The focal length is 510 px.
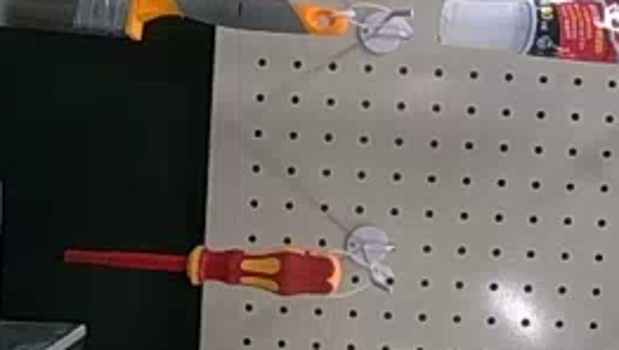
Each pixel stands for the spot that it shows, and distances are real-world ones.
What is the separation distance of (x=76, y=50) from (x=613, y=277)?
1.585 ft

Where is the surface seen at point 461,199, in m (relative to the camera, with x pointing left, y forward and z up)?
(-0.126, 0.419, -0.020)

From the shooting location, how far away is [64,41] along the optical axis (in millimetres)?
424

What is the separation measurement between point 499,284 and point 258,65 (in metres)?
0.269

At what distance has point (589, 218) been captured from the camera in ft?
1.366

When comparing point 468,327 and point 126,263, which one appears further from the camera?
point 468,327

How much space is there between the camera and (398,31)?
40.6 centimetres

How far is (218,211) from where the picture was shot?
0.427 m

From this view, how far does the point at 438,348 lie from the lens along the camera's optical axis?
431 mm

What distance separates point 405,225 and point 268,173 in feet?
0.395

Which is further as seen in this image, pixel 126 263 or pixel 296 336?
pixel 296 336

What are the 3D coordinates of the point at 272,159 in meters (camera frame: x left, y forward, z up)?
(0.029, 0.422, 0.013)

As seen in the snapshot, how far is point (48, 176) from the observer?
0.434 m

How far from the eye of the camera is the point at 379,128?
416 mm

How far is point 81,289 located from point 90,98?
6.33 inches

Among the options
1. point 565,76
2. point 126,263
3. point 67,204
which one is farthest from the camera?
point 67,204

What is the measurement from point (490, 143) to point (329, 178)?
0.443ft

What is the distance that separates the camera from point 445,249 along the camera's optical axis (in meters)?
0.423

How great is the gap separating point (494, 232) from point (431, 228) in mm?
53

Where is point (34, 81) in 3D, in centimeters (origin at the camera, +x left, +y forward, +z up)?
(22.7, 42.8, 7.8)

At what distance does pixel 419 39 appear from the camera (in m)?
0.408

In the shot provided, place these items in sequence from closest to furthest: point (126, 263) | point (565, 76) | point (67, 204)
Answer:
point (126, 263) → point (565, 76) → point (67, 204)
